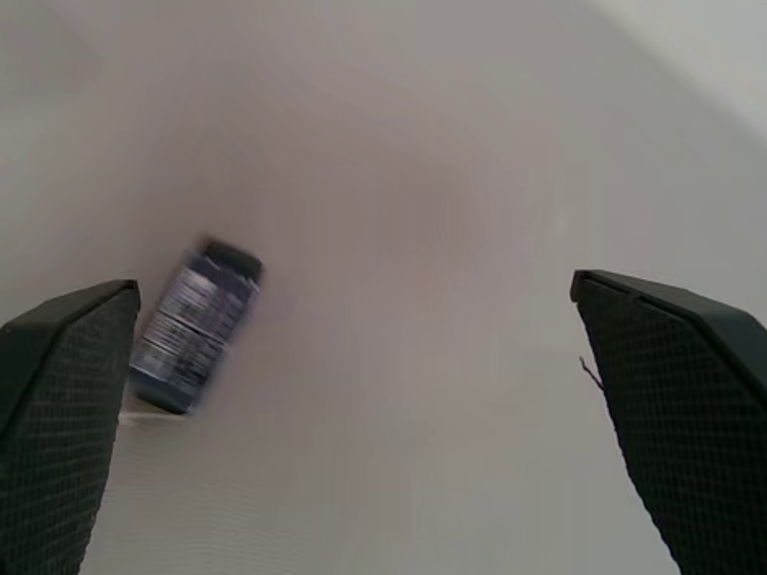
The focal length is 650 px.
Sanity check: how long is the tiny dark cylinder really in mm?
Answer:
approx. 32 mm
Find the distance between the tiny dark cylinder and the camera. Use mm.
Answer:
approx. 114 mm
